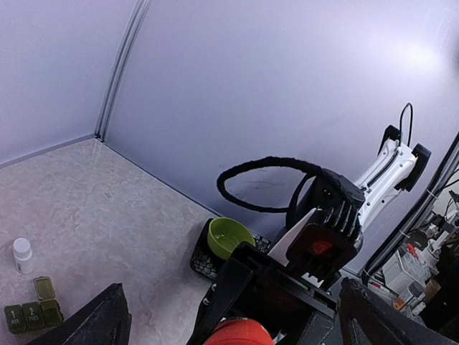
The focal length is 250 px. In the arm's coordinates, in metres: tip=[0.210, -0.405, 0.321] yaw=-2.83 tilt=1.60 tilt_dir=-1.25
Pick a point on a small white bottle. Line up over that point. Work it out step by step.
Small white bottle: at (21, 244)
Where the gripper would land: below the image
Offset right in the image ≈ -0.237 m
Offset up in the image ≈ 0.150 m
Image right, in the arm's axes = (cos(yaw), sin(yaw)) = (cos(-2.83), sin(-2.83)) = (-0.952, -0.307)
Image up, in the arm's axes = (-sin(yaw), cos(yaw)) = (0.307, -0.952)
Move = offset right · image right + offset up · image up = -0.237 · (-0.952, -0.307) + 0.150 · (0.307, -0.952) = (0.272, -0.070) m
New position = tip + move = (0.210, -0.405) + (0.272, -0.070) = (0.482, -0.475) m
Distance to move = √(0.272² + (-0.070)²) = 0.281 m
Lined up before moving (within 0.02 m)? 0.281 ≥ 0.02, so no
